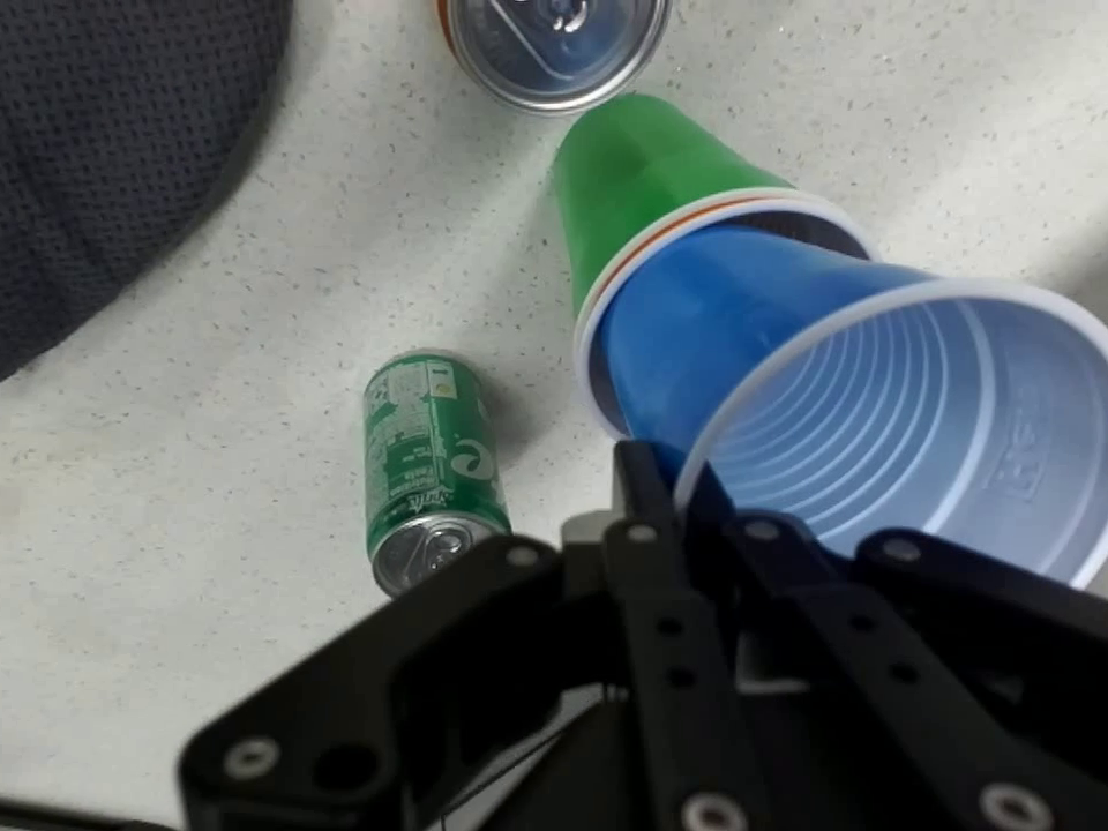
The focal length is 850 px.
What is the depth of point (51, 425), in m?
0.390
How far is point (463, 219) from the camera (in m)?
0.348
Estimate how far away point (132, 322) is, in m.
0.360
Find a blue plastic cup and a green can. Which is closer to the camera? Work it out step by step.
Blue plastic cup: pixel (893, 396), depth ≈ 20.3 cm
Green can: pixel (436, 506), depth ≈ 31.7 cm
Comparison: 20.3 < 31.7
Answer: blue plastic cup
